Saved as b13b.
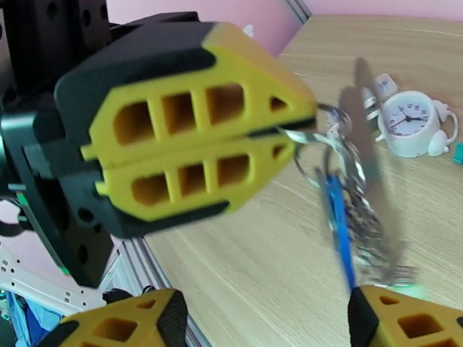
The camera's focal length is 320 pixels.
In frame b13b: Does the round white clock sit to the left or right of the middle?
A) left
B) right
B) right
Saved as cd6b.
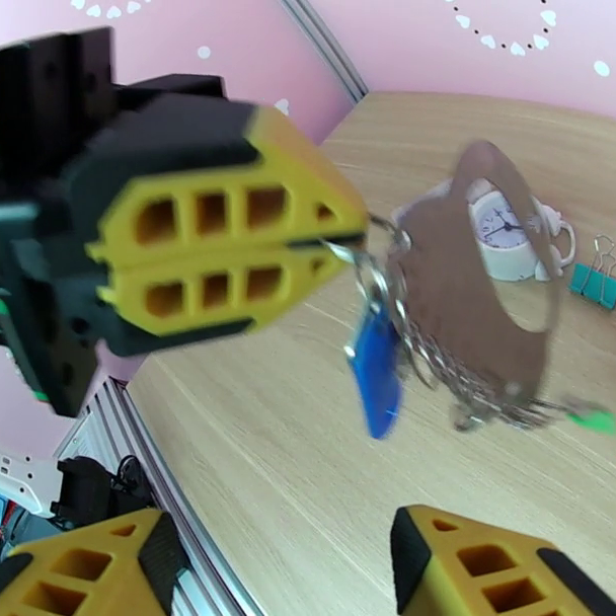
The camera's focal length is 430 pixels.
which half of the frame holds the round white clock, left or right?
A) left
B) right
B) right
